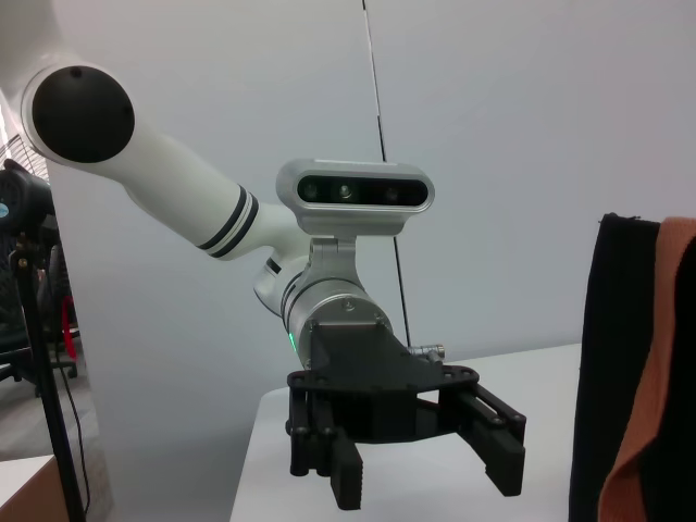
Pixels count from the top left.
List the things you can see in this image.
A white robot arm, a black gripper, a silver camera, a white surface, pale panels, black and orange-brown fabric, a black pole and a cable.

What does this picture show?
A white robot arm with a black two-fingered gripper and a silver camera mounted on it reaches over a white surface, with black and orange-brown fabric at the right.

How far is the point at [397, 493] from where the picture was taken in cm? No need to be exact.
~52cm

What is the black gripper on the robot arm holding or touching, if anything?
Nothing; its jaws are open and empty.

